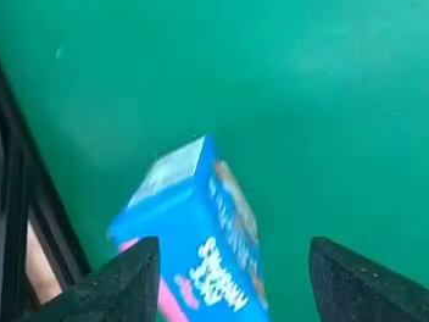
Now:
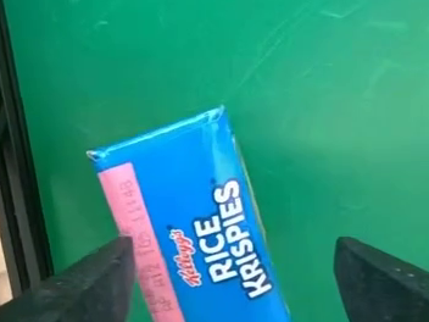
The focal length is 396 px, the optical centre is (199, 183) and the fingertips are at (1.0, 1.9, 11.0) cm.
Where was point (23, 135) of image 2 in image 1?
[46, 176]
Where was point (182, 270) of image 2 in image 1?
[186, 300]
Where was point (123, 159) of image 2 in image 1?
[133, 233]
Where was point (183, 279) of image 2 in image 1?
[187, 306]
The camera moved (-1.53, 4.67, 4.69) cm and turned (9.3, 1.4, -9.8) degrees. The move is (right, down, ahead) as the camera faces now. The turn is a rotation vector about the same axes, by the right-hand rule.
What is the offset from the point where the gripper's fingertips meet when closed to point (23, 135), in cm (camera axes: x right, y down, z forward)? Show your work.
In image 1: (46, 176)
Lens distortion: small
Without the rotation = (46, 176) rotated by (-9.3, -1.4, 9.8) degrees = (32, 213)
Disparity in y = 213 - 135 = 78 px
Pixels from centre = 213 - 183 = 30 px
Depth = (focal length · move down - pixels from centre · move ahead) / disparity = (396 · 4.67 - 30 · 4.69) / 78 = (1849.32 - 140.7) / 78 = 1708.62 / 78 = 21.9 cm
Right of the camera = (x - centre x) · depth / focal length = (23 - 199) · 21.9 / 396 = -9.7 cm
Down from the camera = (y - centre y) · depth / focal length = (135 - 183) · 21.9 / 396 = -2.7 cm
From the fingertips = (right, down, depth) - fingertips = (-9.7, -2.7, 21.9) - (1.0, 1.9, 11.0) = (-10.7, -4.6, 10.9) cm
Between the fingers? no
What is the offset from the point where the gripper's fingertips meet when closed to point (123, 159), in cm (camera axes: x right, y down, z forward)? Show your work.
In image 1: (133, 233)
Lens distortion: small
Without the rotation = (133, 233) rotated by (-9.3, -1.4, 9.8) degrees = (107, 287)
Disparity in y = 287 - 159 = 128 px
Pixels from centre = 287 - 183 = 104 px
Depth = (focal length · move down - pixels from centre · move ahead) / disparity = (396 · 4.67 - 104 · 4.69) / 128 = (1849.32 - 487.76) / 128 = 1361.56 / 128 = 10.6 cm
Right of the camera = (x - centre x) · depth / focal length = (123 - 199) · 10.6 / 396 = -2.0 cm
Down from the camera = (y - centre y) · depth / focal length = (159 - 183) · 10.6 / 396 = -0.6 cm
From the fingertips = (right, down, depth) - fingertips = (-2.0, -0.6, 10.6) - (1.0, 1.9, 11.0) = (-3.0, -2.5, -0.4) cm
Between the fingers? no
